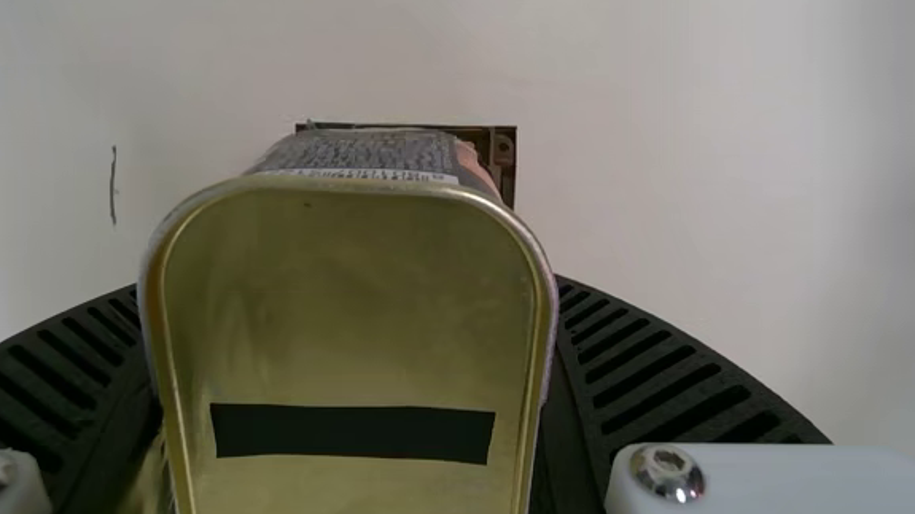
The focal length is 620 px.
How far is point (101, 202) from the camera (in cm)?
18.0
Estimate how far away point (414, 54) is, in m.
0.156
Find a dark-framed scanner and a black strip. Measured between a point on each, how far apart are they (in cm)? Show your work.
Dark-framed scanner: at (505, 147), depth ≈ 16.0 cm
Black strip: at (350, 433), depth ≈ 9.6 cm
Offset in the image plane ≈ 6.3 cm
Depth offset = 16.0 − 9.6 = 6.4 cm
Straight-line distance = √(offset in the image plane² + depth offset²) = √(6.3² + 6.4²) = 9.0 cm
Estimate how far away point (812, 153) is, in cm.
15.0
